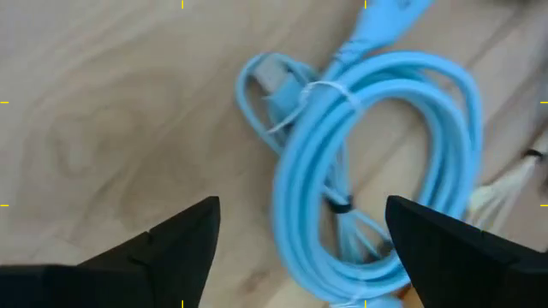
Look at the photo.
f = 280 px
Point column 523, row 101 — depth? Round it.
19 cm
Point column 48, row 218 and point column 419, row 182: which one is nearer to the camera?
point column 48, row 218
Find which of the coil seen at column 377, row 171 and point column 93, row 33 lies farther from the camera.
the coil seen at column 377, row 171
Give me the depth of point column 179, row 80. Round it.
11 cm
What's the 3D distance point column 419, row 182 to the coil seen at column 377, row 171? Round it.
4 cm
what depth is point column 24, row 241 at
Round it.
10 cm
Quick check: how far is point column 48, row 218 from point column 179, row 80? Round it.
7 cm
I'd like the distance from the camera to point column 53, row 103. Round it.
9 cm
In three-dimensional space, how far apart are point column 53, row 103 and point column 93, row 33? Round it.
3 cm
